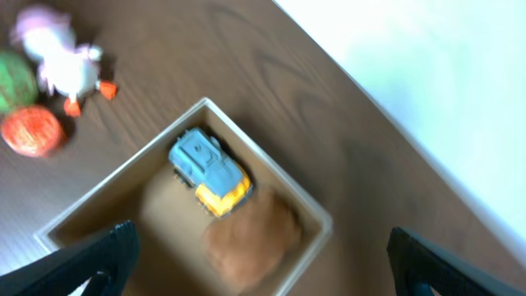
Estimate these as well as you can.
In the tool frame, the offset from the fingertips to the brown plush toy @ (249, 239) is 1.2 cm to the left, 12.5 cm down and 13.3 cm forward.
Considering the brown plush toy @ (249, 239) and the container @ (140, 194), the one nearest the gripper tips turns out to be the brown plush toy.
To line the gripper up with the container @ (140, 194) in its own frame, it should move 15.1 cm to the left and 12.0 cm down.
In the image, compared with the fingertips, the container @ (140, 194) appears higher.
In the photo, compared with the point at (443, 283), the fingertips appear higher.
